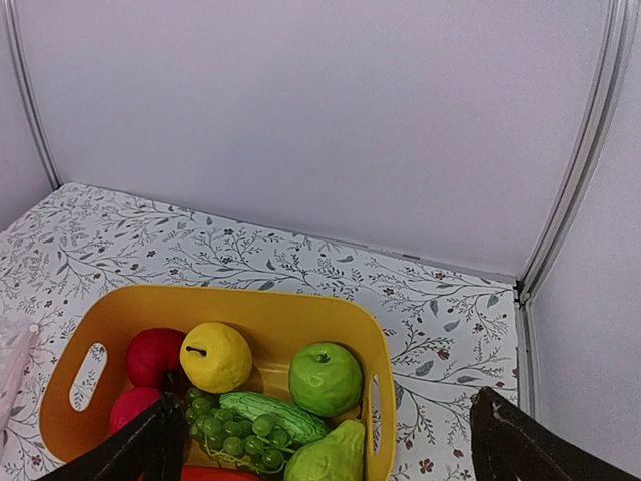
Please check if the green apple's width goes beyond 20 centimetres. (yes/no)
No

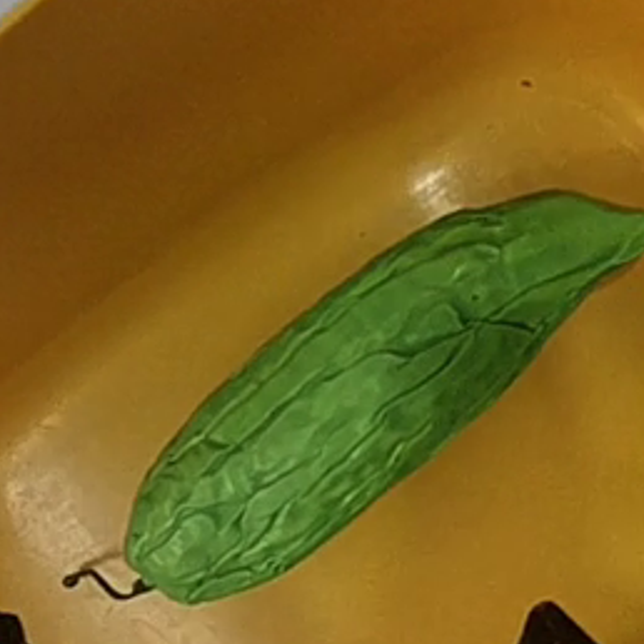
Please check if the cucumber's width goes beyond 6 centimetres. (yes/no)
No

